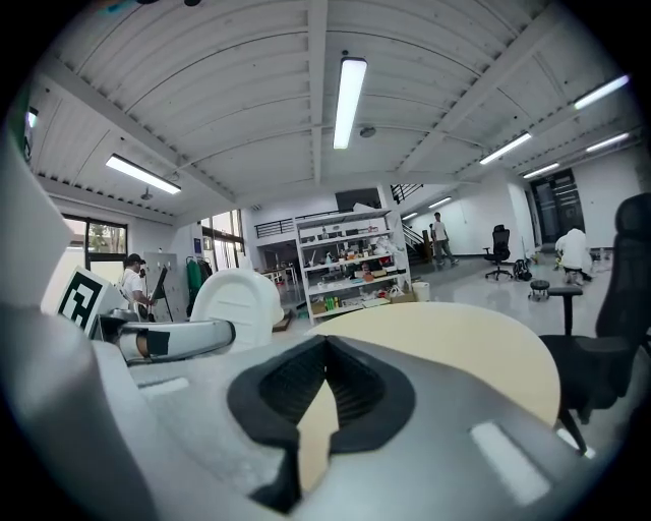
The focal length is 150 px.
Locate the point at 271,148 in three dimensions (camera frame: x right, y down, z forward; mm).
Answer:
(-843, -1680, 1903)

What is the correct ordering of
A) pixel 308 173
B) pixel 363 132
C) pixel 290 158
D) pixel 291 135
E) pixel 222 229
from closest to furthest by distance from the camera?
pixel 363 132 < pixel 291 135 < pixel 290 158 < pixel 308 173 < pixel 222 229

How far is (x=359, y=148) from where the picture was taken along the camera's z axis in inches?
89.39

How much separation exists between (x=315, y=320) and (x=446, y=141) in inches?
165.96

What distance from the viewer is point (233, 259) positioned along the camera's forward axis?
17.373 ft

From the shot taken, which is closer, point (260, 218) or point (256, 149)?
point (256, 149)

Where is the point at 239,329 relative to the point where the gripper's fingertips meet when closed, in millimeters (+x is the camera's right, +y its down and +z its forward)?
(-80, 15, 25)

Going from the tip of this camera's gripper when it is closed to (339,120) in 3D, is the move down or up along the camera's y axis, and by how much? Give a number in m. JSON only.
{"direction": "up", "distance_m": 1.513}

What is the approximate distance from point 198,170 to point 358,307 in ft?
11.654

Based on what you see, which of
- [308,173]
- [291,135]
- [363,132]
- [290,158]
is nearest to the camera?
[363,132]

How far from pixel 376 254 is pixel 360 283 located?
60.6cm

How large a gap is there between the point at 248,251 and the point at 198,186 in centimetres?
301.7

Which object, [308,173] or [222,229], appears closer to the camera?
[308,173]

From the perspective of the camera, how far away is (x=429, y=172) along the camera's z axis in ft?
10.586

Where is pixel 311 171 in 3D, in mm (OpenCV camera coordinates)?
(-318, -1799, 2822)

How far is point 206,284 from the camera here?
0.450ft

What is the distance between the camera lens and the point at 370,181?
3.165m

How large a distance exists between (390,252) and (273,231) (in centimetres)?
414.6

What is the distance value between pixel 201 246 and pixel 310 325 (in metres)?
4.261

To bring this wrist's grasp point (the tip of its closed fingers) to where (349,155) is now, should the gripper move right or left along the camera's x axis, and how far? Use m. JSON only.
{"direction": "right", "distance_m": 0.405}

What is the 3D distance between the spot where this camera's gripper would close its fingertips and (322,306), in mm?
2644

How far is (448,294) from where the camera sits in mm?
2498

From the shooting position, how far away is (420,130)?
69.78 inches

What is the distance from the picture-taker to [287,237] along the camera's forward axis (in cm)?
532.8

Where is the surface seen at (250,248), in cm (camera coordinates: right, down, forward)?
(-270.6, -41.3, 504.4)

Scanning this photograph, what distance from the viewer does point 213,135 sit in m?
1.321

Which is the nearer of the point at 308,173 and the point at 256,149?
the point at 256,149
